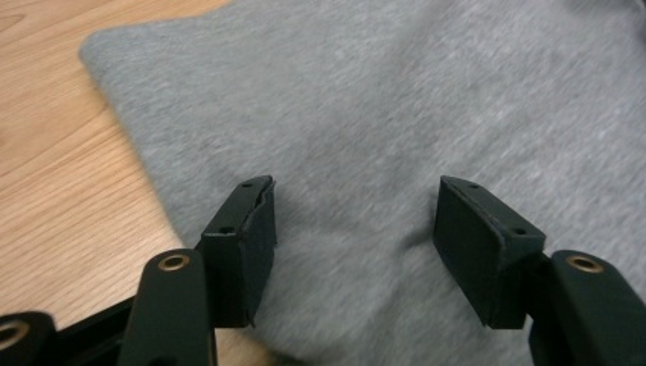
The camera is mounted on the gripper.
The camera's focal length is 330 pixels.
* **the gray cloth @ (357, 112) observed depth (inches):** 5.1
